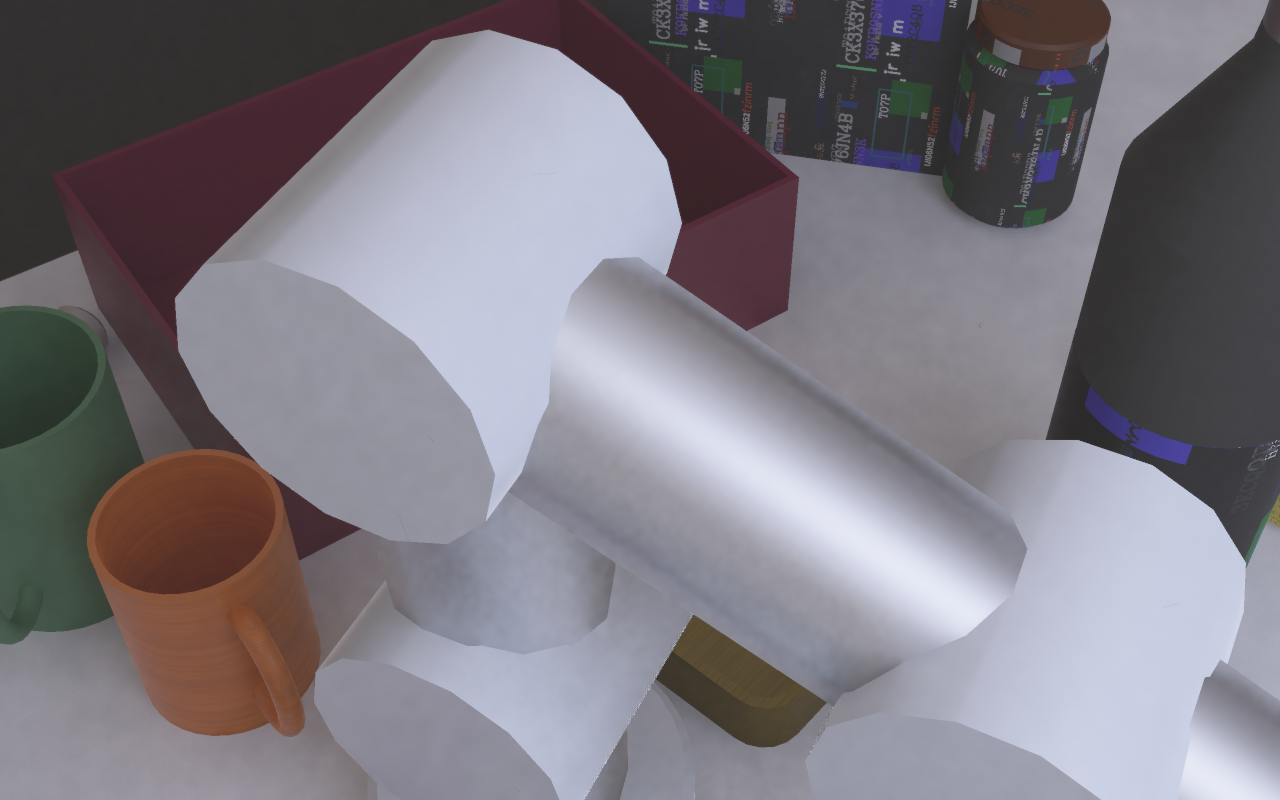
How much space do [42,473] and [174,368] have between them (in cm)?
9.8

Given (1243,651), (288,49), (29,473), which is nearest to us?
(29,473)

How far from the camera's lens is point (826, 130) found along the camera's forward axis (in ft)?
2.92

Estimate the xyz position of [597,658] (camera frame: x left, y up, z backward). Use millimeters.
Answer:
(13, -81, -504)

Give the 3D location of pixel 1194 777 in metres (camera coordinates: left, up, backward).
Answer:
(-0.143, -0.097, -0.413)

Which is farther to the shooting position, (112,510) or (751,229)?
(751,229)

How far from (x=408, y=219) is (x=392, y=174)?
17 millimetres

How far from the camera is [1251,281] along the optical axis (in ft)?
1.63

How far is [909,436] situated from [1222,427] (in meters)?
0.23

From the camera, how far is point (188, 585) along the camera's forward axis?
68.6 centimetres

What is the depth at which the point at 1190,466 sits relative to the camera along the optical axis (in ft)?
1.84

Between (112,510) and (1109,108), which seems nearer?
(112,510)

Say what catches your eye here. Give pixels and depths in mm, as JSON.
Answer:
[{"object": "jar", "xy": [1025, 108], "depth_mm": 800}]

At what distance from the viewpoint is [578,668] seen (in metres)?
0.50

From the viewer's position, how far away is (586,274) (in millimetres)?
406

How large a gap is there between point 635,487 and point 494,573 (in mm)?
75

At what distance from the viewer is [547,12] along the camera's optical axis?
0.88 metres

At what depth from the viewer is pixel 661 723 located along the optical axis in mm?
617
